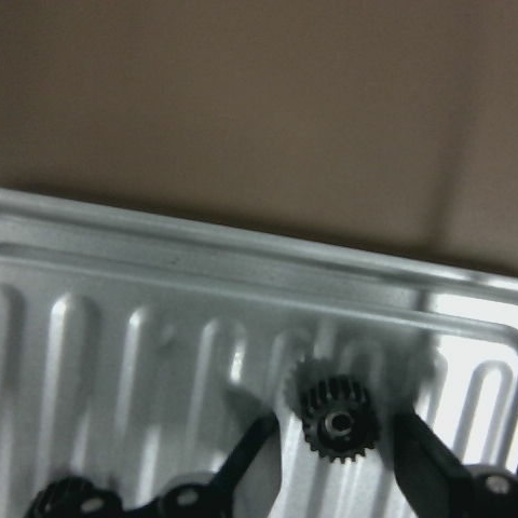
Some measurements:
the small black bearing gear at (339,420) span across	0.020 meters
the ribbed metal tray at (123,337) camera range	0.138 meters
